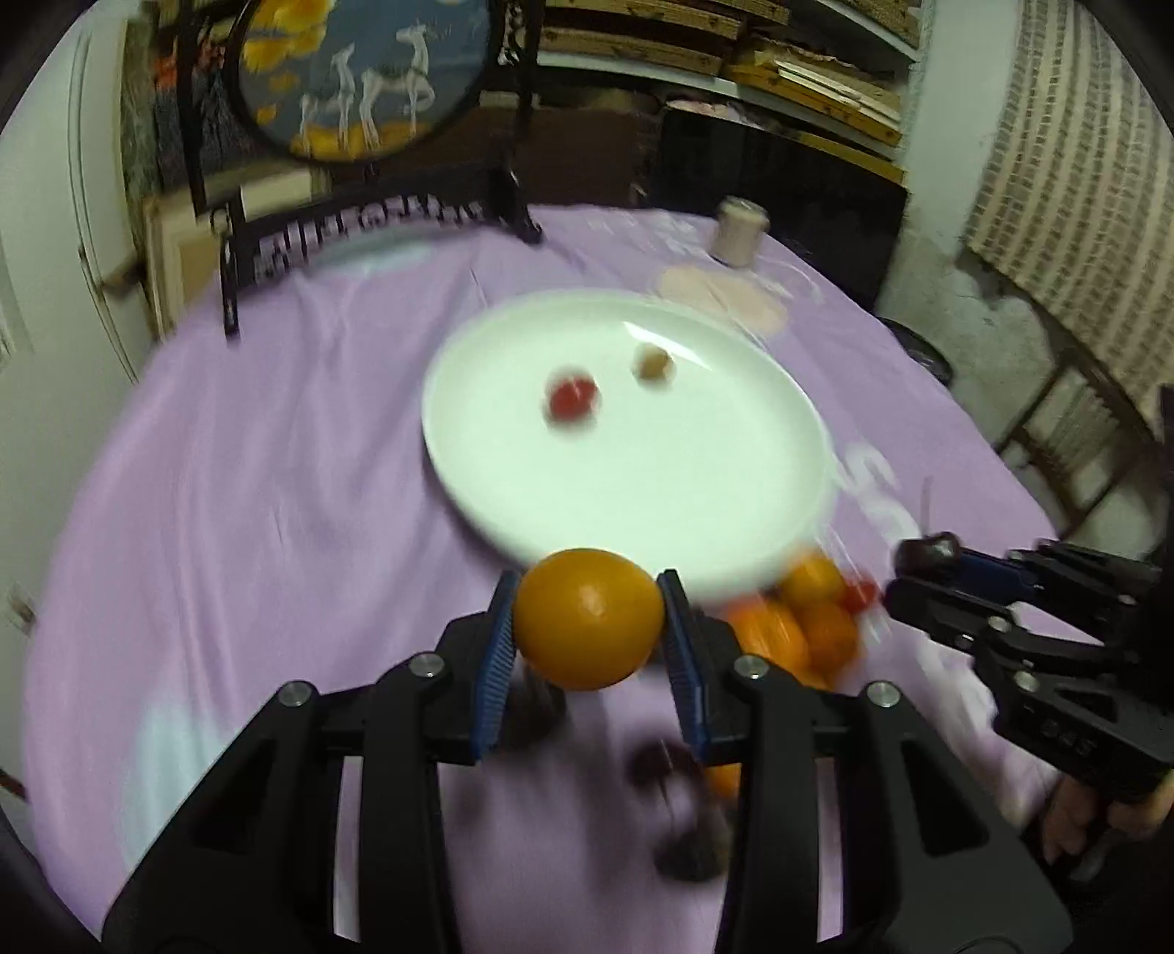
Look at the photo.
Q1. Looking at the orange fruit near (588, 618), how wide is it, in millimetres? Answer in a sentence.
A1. The width of the orange fruit near (588, 618) is 36mm.

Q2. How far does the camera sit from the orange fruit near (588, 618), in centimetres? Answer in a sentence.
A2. From the viewpoint of this photo, the orange fruit near (588, 618) is 9.4cm away.

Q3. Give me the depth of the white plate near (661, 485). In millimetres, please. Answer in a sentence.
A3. Relative to the camera, the white plate near (661, 485) sits at a depth of 262mm.

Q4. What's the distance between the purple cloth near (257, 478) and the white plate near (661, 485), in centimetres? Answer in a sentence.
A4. As the crow flies, the purple cloth near (257, 478) to the white plate near (661, 485) is 25.2cm.

